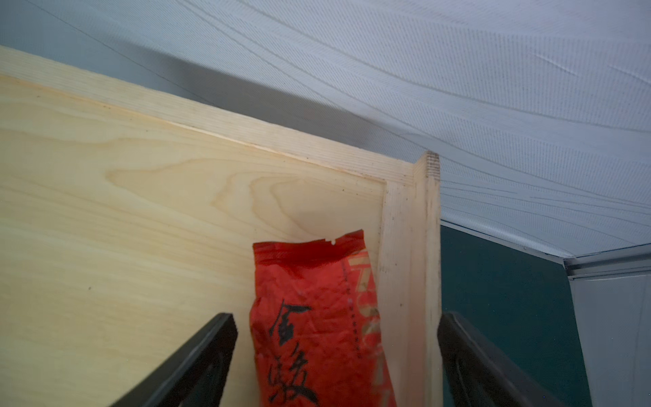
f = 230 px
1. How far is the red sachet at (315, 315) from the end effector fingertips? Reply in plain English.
Distance from the claw tips to the red sachet at (315, 315) is estimated at 1.0 centimeters.
